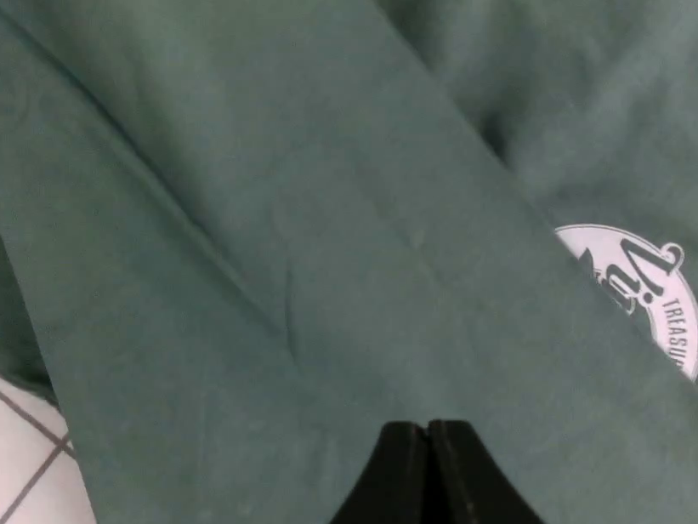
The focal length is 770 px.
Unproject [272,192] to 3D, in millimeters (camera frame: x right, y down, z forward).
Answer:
(-29, -26, 295)

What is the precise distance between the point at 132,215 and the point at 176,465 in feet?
0.308

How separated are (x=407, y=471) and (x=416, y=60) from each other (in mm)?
228

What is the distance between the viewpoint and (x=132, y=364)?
289mm

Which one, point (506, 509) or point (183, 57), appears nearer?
point (506, 509)

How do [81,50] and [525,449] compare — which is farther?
[81,50]

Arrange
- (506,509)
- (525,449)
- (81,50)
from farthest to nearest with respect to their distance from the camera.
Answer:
(81,50)
(525,449)
(506,509)

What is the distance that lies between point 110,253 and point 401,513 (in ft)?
0.764

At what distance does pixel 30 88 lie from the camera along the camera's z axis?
311 millimetres

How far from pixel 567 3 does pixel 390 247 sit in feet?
0.385

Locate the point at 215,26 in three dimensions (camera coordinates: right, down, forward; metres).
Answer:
(-0.051, -0.091, 0.305)

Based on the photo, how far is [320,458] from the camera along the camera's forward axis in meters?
0.279

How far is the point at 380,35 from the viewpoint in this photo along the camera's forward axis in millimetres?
301

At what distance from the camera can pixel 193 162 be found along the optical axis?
29.4cm

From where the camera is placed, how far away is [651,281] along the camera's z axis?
279 mm

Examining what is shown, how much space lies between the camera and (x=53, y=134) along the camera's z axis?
1.007 ft

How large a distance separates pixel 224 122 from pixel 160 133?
2.4cm

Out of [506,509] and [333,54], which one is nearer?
[506,509]

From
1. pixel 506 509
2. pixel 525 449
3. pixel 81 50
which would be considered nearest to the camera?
pixel 506 509

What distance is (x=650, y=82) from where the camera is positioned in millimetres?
289

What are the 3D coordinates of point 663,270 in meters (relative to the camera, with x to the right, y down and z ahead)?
(0.116, 0.003, 0.279)

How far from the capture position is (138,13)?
0.986 ft
